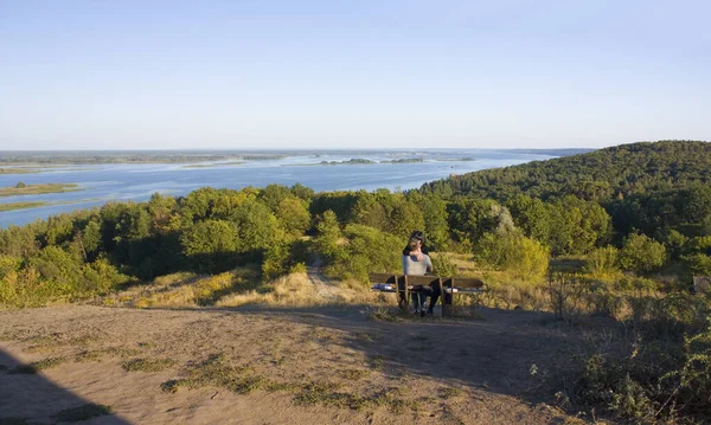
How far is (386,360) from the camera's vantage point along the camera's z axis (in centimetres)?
594

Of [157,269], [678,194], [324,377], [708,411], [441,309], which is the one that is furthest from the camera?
[678,194]

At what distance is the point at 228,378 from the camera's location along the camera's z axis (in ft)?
17.5

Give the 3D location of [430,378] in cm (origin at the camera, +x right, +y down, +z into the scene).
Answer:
(81, 179, 528)

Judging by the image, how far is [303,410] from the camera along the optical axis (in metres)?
4.51

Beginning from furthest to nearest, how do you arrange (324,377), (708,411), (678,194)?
(678,194), (324,377), (708,411)

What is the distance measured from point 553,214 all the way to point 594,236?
13.9 ft

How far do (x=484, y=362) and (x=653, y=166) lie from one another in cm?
8126

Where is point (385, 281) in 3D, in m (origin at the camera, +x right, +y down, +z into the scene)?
(0.56, 1.27, 8.98)

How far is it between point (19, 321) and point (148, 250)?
106ft

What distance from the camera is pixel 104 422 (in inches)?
169

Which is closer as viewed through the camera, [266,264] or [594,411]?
[594,411]

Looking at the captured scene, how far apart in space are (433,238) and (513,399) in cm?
3400

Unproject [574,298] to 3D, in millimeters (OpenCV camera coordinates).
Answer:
(4161, 1646, 9289)

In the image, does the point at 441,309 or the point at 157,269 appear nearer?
the point at 441,309

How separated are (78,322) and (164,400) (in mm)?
4931

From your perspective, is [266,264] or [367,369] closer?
[367,369]

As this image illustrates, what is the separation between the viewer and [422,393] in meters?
4.82

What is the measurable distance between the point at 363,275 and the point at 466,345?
12.5 meters

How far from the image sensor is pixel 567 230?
40469mm

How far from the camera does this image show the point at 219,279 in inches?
862

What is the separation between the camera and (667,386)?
421 cm

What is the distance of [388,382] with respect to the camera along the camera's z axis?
5141mm
